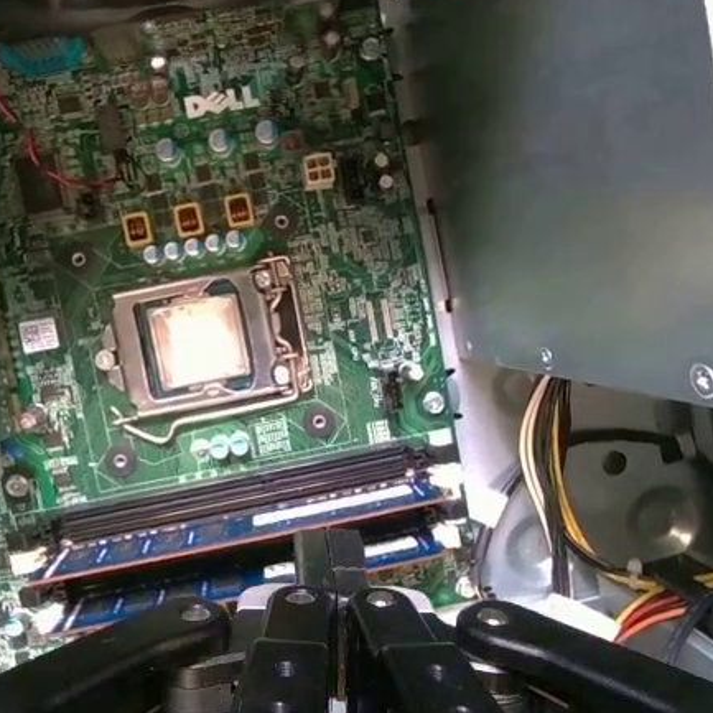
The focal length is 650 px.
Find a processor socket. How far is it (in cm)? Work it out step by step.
Pixel: (208, 348)
Endpoints: (107, 376), (301, 330)
Span in the image = √((301 − 107)² + (376 − 330)²) = 199 px
Actual span ≈ 7.2 cm
Depth = focal length × actual span ÷ span in the image = 650 × 7.2 ÷ 199 = 23.5 cm
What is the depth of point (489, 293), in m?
0.210
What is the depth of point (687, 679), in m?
0.089
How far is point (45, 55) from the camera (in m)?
0.221
